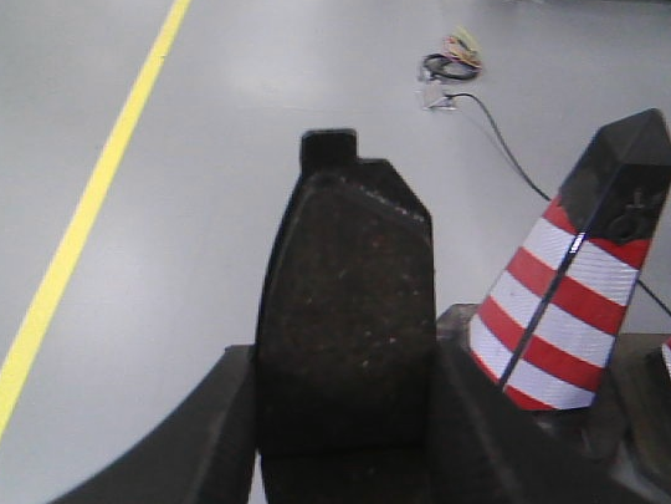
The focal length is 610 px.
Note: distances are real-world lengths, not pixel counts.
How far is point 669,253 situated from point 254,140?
1158 millimetres

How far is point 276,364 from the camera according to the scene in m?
0.126

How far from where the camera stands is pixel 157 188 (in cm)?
161.0

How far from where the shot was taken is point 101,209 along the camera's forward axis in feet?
5.065

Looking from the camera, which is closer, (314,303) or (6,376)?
(314,303)

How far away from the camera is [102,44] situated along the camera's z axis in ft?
6.907

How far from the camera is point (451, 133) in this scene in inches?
73.63

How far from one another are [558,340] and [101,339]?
0.889 metres

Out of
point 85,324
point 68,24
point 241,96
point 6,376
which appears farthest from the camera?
point 68,24

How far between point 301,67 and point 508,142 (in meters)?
0.742

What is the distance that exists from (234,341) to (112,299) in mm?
292

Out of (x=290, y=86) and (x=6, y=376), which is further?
(x=290, y=86)

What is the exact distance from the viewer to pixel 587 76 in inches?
85.25

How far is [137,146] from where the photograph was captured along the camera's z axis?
1730 mm

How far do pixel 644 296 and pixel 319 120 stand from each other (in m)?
1.021

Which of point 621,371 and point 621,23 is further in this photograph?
point 621,23

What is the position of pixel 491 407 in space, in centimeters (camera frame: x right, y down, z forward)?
(2.5, 2.5, 10.0)

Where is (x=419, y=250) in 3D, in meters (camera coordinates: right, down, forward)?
(0.018, 0.000, 0.131)

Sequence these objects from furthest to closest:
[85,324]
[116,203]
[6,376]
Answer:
[116,203]
[85,324]
[6,376]

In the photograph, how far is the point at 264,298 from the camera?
13.6 centimetres

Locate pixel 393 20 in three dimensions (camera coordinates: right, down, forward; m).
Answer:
(0.224, -0.902, 2.373)

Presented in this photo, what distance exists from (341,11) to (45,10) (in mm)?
1093

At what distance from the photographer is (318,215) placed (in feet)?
0.422
